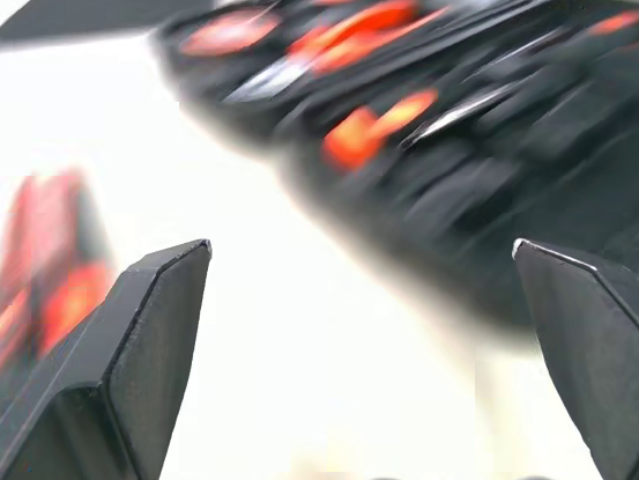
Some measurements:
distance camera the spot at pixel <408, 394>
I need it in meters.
About 0.137 m.

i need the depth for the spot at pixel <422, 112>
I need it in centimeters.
Roughly 20.8 cm.

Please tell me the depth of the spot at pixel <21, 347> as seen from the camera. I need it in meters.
Its depth is about 0.142 m.

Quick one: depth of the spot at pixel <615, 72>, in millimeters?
Roughly 218 mm.

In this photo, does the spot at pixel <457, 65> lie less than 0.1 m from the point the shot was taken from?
No.

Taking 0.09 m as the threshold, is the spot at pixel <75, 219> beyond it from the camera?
Yes.

